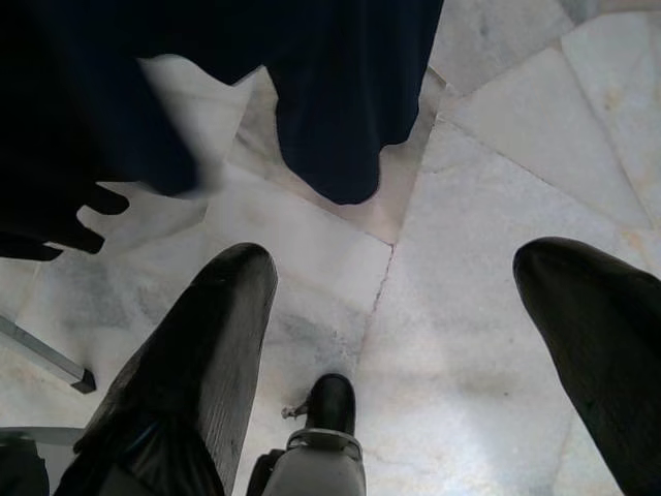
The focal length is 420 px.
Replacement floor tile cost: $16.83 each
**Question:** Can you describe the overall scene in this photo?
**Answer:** The camera looks down at a pale floor made of irregular stone pieces with grey veining. Dark navy fabric hangs into the top of the view, and dark, rounded finger-like shapes reach in from the lower left and lower right. A thin metallic bar with a dark tip is at the left edge, and a small black-tipped part with a grey base is at the bottom.

**Question:** How far is the marble floor seen at [495, 208] from me, looking through this camera, in centimeters? A rough figure will do.
**Answer:** 66 centimetres

**Question:** If you measured from the camera, would the surface at [196, 301] or the surface at [425, 194] be closer?
**Answer:** the surface at [196, 301]

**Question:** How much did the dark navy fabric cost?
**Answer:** Can't tell from the photo.

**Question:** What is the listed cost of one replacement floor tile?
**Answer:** One replacement floor tile costs $16.83.

**Question:** Report the depth value at the surface at [428, 391]. I need it in centimeters. A rough figure will do.
**Answer:** 62 centimetres

**Question:** Estimate the real-world distance between the surface at [144, 314] and the marble floor seen at [495, 208]. I need it in centimeters. A rough figure will do.
**Answer:** 59 centimetres

